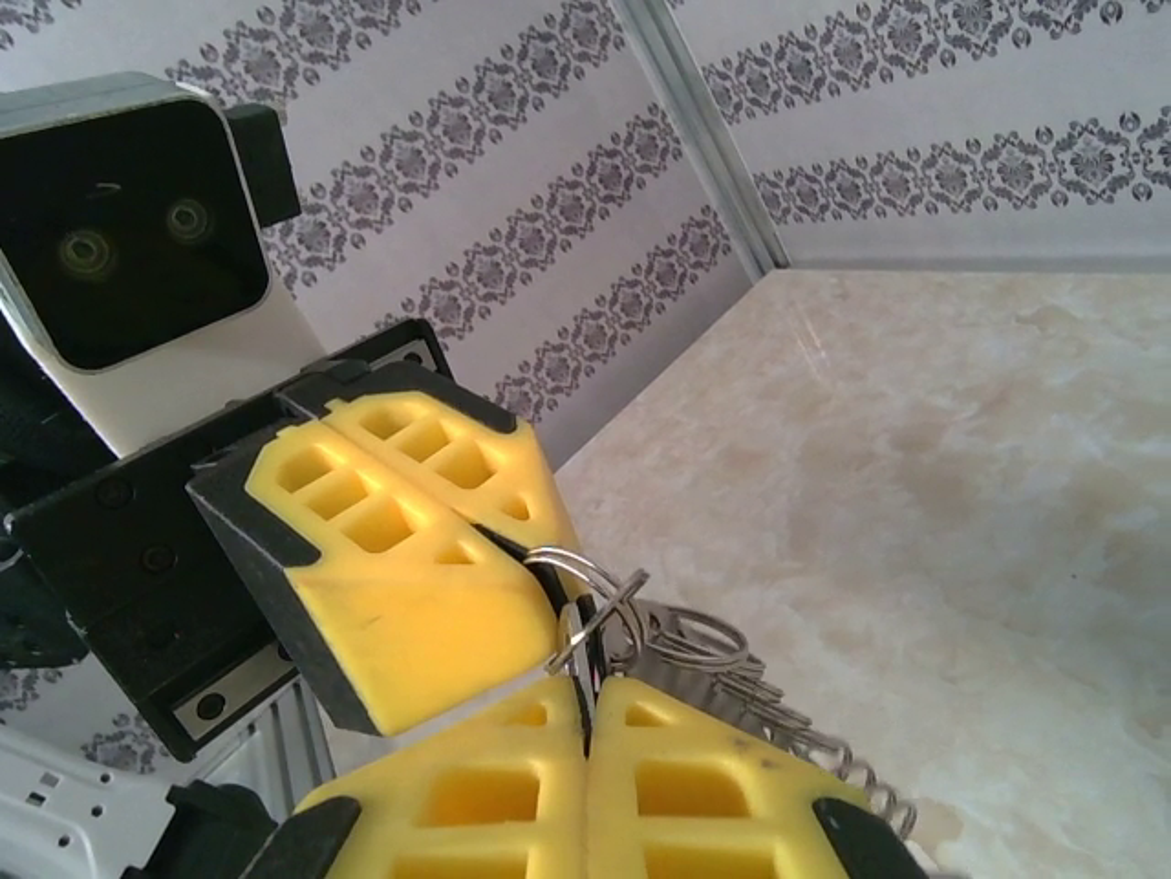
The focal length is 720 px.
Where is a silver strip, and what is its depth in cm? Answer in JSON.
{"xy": [652, 28], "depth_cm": 76.9}
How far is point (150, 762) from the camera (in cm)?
71.3
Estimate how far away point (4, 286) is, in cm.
12.0
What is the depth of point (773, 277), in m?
0.862
